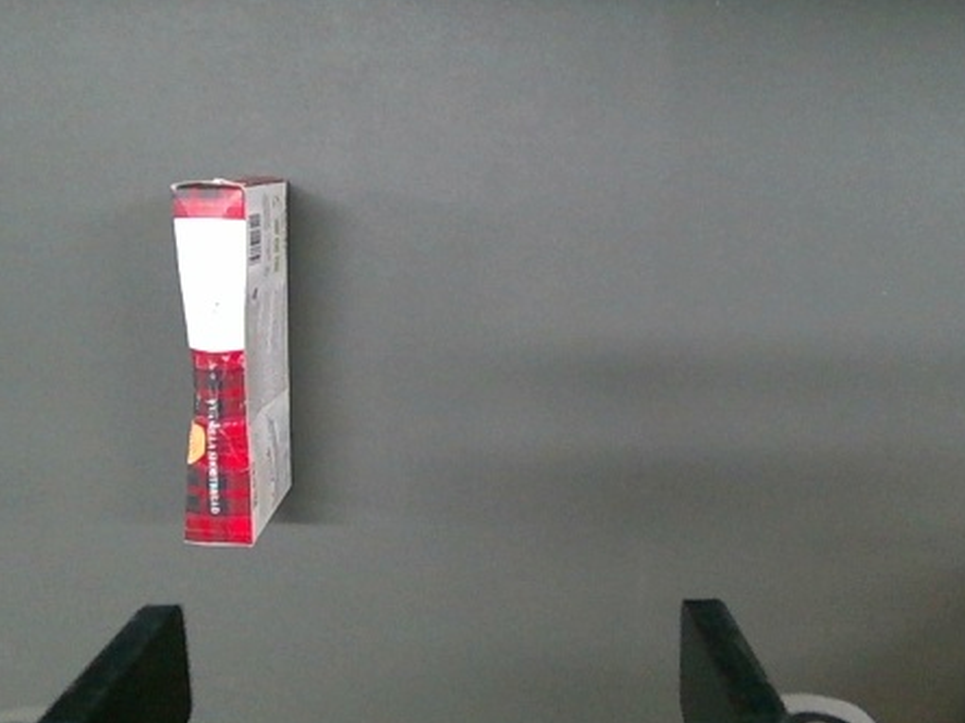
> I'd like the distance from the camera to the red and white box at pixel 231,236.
17.2 in
